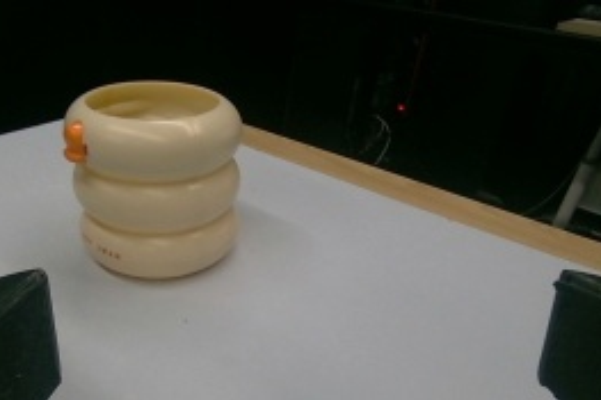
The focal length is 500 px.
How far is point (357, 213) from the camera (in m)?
0.397
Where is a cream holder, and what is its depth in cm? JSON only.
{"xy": [151, 131], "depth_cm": 25.3}
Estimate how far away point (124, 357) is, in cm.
25.2
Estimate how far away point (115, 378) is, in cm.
24.0
